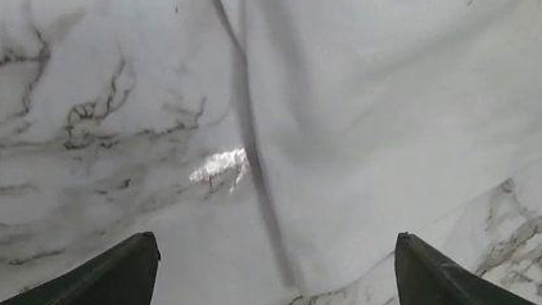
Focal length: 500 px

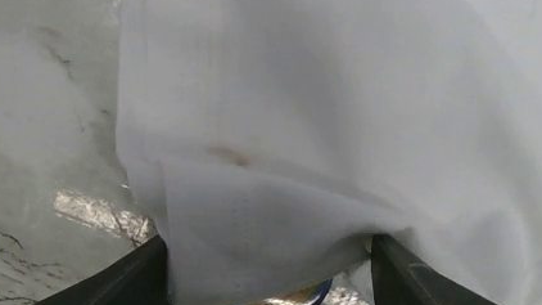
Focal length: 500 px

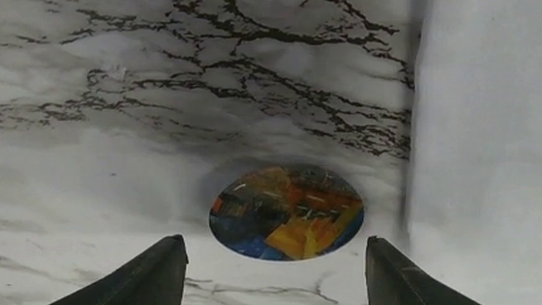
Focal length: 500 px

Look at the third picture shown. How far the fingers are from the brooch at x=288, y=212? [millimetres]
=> 15 millimetres
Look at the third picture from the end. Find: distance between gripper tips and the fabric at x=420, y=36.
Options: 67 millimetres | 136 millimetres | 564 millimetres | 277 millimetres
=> 136 millimetres
